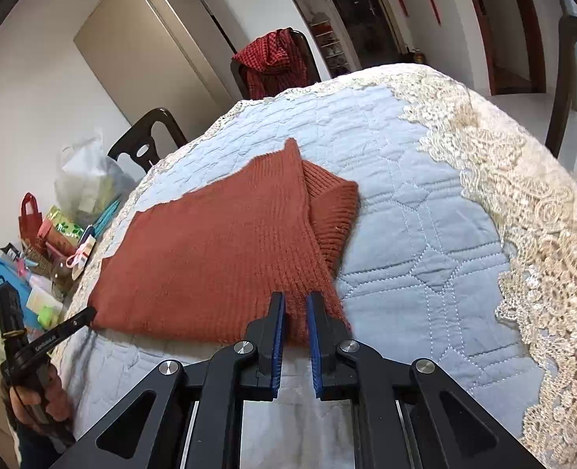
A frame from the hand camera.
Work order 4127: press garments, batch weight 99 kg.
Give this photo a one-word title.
Folding
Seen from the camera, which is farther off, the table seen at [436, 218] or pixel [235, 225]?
Between the table seen at [436, 218] and pixel [235, 225], the greater distance from the camera belongs to pixel [235, 225].
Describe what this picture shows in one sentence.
A black gripper reaches toward a folded rust-colored ribbed garment lying on a pale blue quilted cover with a lace border, with chairs and assorted clutter around it.
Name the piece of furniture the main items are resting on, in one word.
Table
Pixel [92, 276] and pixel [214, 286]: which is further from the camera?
Out of pixel [92, 276] and pixel [214, 286], the one further from the camera is pixel [92, 276].
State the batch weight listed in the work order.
The batch weight listed is 99 kg.
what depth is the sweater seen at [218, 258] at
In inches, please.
The sweater seen at [218, 258] lies at roughly 6.7 inches from the camera.
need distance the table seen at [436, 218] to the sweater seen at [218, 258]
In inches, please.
The estimated distance from the sweater seen at [218, 258] to the table seen at [436, 218] is 5.9 inches.
